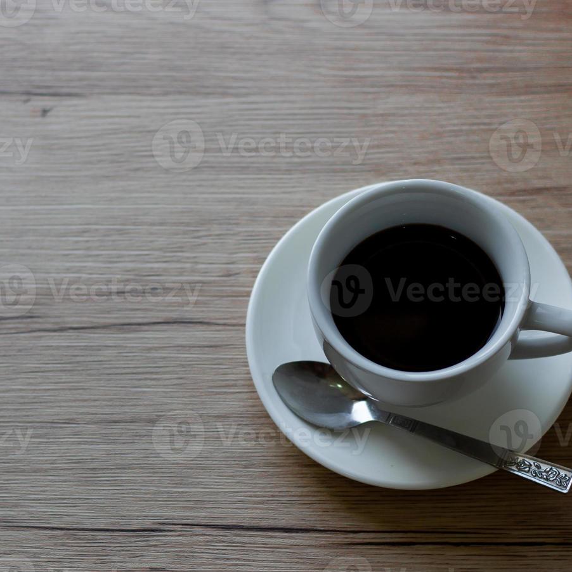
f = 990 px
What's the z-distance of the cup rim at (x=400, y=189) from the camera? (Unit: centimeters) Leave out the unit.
40.5
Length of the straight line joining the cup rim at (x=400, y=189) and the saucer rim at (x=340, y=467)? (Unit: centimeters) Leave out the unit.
11.7
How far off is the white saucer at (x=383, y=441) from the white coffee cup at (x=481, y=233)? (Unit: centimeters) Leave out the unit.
9.6
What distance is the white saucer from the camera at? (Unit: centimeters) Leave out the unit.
41.7
